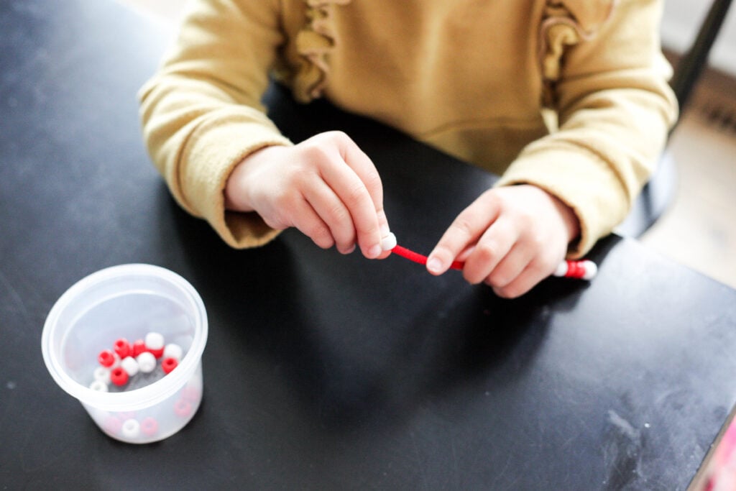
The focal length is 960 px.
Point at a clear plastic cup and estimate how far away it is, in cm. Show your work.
Pixel: (131, 321)
Endpoints: (101, 270), (160, 439)
Apparent span = √((160 − 101)² + (439 − 270)²) = 179 px
Physical span ≈ 8.2 cm
Depth = focal length × physical span ÷ apparent span = 960 × 8.2 ÷ 179 = 44.0 cm
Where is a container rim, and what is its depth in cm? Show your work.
Pixel: (143, 392)
Endpoints: (52, 376), (205, 310)
Apparent span = √((205 − 52)² + (376 − 310)²) = 167 px
Physical span ≈ 7.1 cm
Depth = focal length × physical span ÷ apparent span = 960 × 7.1 ÷ 167 = 40.8 cm
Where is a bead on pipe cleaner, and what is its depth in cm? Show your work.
Pixel: (561, 269)
Endpoints: (391, 250), (596, 271)
Apparent span = √((596 − 391)² + (271 − 250)²) = 206 px
Physical span ≈ 10.5 cm
Depth = focal length × physical span ÷ apparent span = 960 × 10.5 ÷ 206 = 48.9 cm
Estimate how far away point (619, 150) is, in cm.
51.2
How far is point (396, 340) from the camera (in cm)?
45.6
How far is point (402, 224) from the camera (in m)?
0.500
